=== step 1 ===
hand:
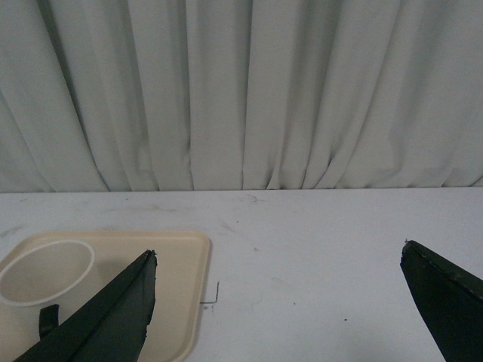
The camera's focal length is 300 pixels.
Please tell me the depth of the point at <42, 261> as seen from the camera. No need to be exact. Estimated at 0.35 m.
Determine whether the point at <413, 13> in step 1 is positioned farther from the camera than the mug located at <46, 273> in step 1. Yes.
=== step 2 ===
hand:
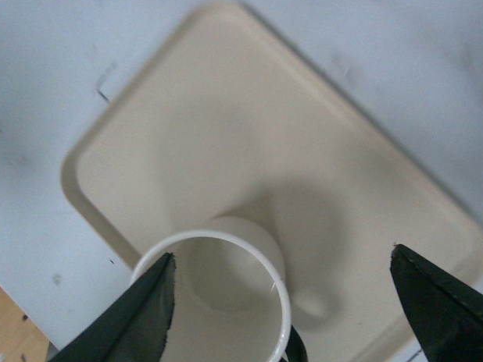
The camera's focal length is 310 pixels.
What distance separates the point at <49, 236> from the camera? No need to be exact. I'd estimate 0.28 m.
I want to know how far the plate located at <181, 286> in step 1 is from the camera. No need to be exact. I'd say 0.41 m.
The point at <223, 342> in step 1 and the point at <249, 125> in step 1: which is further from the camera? The point at <249, 125> in step 1, it's more distant.
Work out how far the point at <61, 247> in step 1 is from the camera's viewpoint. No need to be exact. About 0.36 m.
